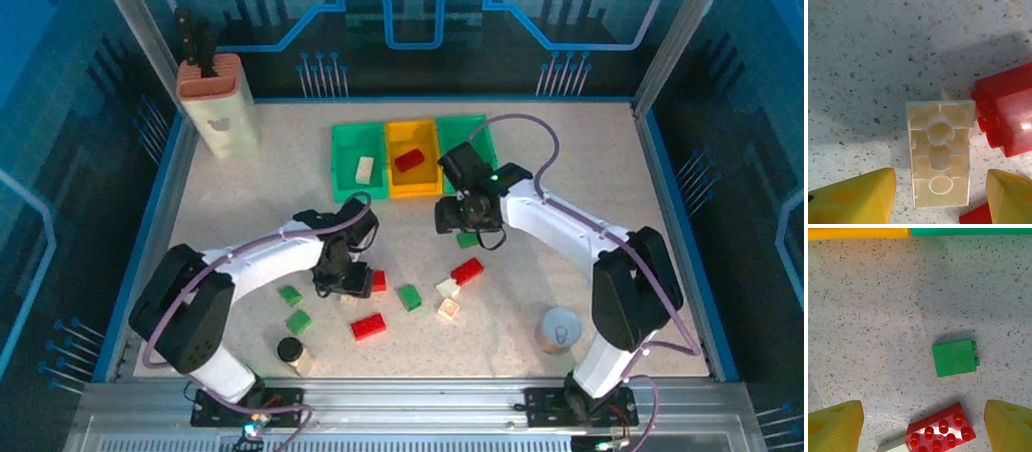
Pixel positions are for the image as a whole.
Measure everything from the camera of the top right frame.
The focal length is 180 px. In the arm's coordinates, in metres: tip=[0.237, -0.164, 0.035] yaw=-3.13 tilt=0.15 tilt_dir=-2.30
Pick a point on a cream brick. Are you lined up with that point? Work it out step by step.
Cream brick: pixel (940, 154)
Where the gripper would land: (939, 172)
Offset right in the image ≈ 0.001 m
Offset up in the image ≈ 0.011 m
Image right, in the arm's axes = (cos(yaw), sin(yaw)) = (cos(-3.13), sin(-3.13)) = (-1.000, -0.012)
Image up, in the arm's axes = (-sin(yaw), cos(yaw)) = (0.012, -1.000)
Move = offset right · image right + offset up · image up = 0.001 · (-1.000, -0.012) + 0.011 · (0.012, -1.000) = (-0.001, -0.011) m
Target = tip + move = (0.237, -0.164) + (-0.001, -0.011) = (0.236, -0.175) m
Length of the move = √((-0.001)² + (-0.011)²) = 0.011 m
Lined up (within 0.02 m)? 0.011 < 0.02, so yes
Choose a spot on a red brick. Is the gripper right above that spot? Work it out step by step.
Red brick: pixel (1031, 109)
Where the gripper would land: (939, 172)
Offset right in the image ≈ 0.038 m
Offset up in the image ≈ 0.039 m
Image right, in the arm's axes = (cos(yaw), sin(yaw)) = (cos(-3.13), sin(-3.13)) = (-1.000, -0.012)
Image up, in the arm's axes = (-sin(yaw), cos(yaw)) = (0.012, -1.000)
Move = offset right · image right + offset up · image up = 0.038 · (-1.000, -0.012) + 0.039 · (0.012, -1.000) = (-0.038, -0.039) m
Target = tip + move = (0.237, -0.164) + (-0.038, -0.039) = (0.199, -0.203) m
Length of the move = √((-0.038)² + (-0.039)²) = 0.054 m
Lined up (within 0.02 m)? 0.054 ≥ 0.02, so no
